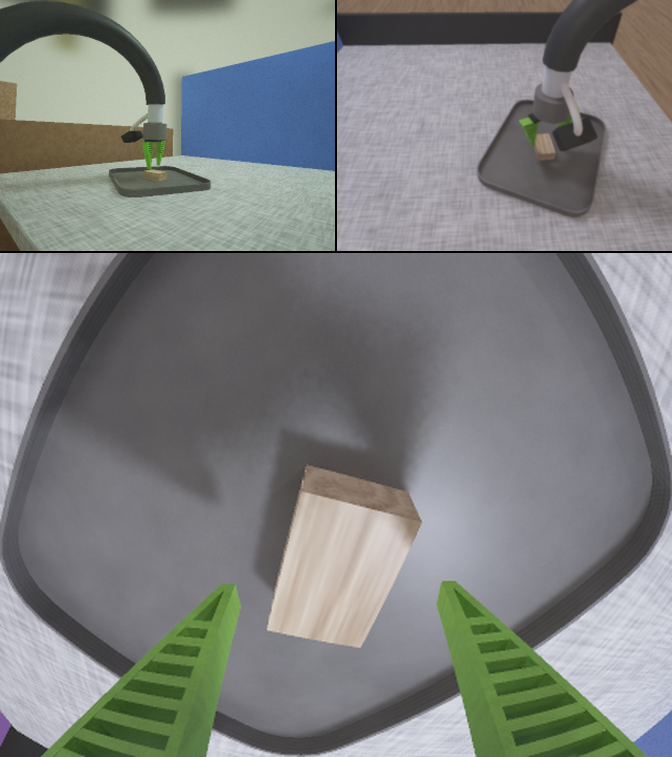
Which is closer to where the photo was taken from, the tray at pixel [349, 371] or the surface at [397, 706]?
In the comparison between the tray at pixel [349, 371] and the surface at [397, 706], the closer to the camera is the tray at pixel [349, 371].
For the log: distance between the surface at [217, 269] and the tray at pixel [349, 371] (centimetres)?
The 3D distance between the surface at [217, 269] and the tray at pixel [349, 371] comes to 5 centimeters.
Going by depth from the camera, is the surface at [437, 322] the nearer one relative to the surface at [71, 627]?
yes
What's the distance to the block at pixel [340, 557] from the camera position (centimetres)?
The range from the camera to the block at pixel [340, 557] is 11 centimeters.
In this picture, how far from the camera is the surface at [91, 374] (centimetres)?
Looking through the camera, the surface at [91, 374] is about 10 centimeters away.
